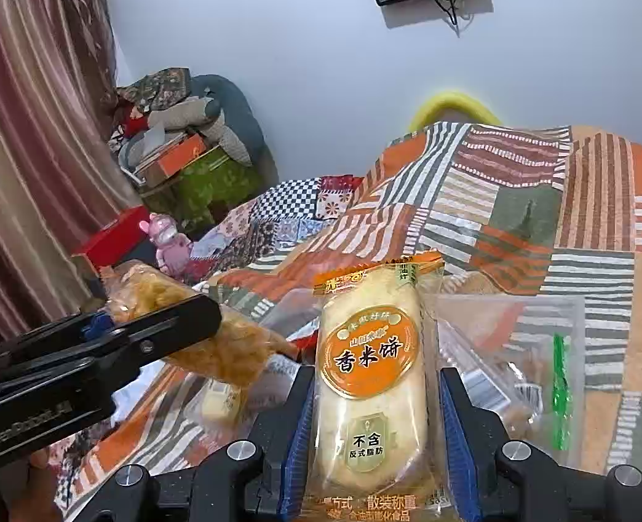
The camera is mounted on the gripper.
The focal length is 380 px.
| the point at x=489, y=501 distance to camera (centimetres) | 6 |
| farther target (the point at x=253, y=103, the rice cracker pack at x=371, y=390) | point at x=253, y=103 |
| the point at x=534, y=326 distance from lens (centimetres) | 23 |
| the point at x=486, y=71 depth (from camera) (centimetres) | 122 |
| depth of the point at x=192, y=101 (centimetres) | 165 |
